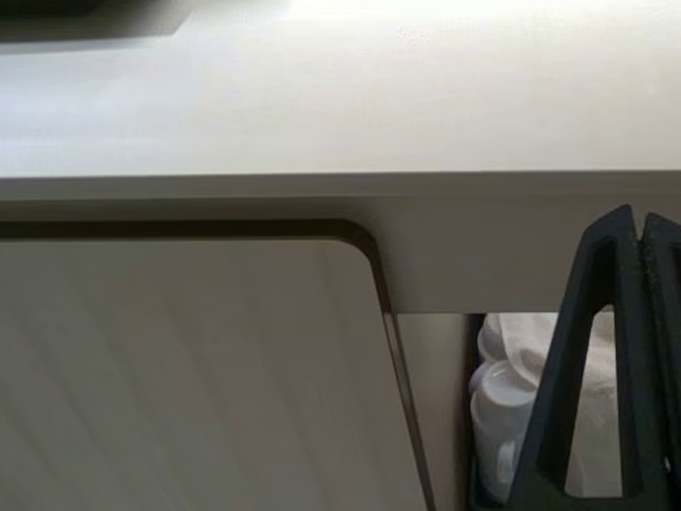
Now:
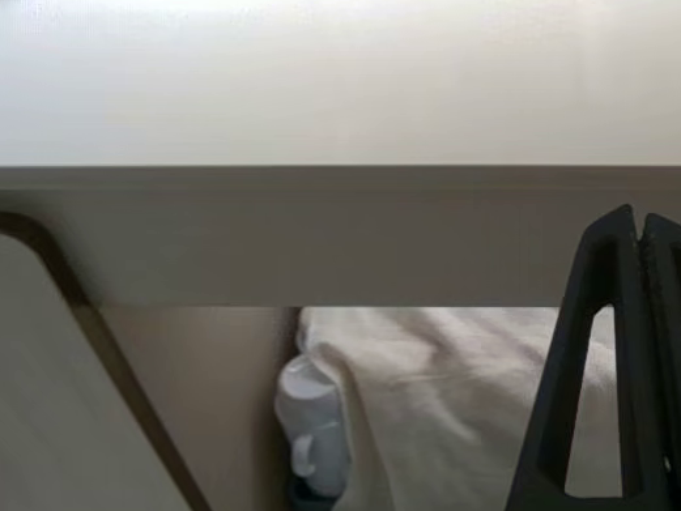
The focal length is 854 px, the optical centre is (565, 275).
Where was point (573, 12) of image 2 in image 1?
out of view
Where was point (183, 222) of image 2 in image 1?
[526, 228]
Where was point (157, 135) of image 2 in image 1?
[505, 140]
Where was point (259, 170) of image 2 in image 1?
[624, 175]
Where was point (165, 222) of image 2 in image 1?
[506, 228]
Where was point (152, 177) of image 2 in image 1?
[513, 182]
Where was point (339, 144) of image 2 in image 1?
out of view
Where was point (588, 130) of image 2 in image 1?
out of view
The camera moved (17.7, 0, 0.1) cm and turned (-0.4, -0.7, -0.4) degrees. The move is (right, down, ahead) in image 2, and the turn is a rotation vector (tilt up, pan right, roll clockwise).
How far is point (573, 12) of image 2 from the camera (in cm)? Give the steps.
In image 1: out of view, so can't triangulate
Estimated depth ≈ 50.7 cm
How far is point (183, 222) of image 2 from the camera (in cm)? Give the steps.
In image 1: (526, 228)
Lens distortion: small
Without the rotation = (526, 228) rotated by (0.4, 0.7, 0.4) degrees = (537, 222)
Shift in x = 537 − 183 = 354 px
Pixels from centre = 537 − 565 = -28 px
Depth = (focal length × move right − pixels from centre × move ahead) / shift = (854 × 17.7 − (-28) × 0.1) / 354 = (15115.8 − (-2.8)) / 354 = 15118.6 / 354 = 42.7 cm
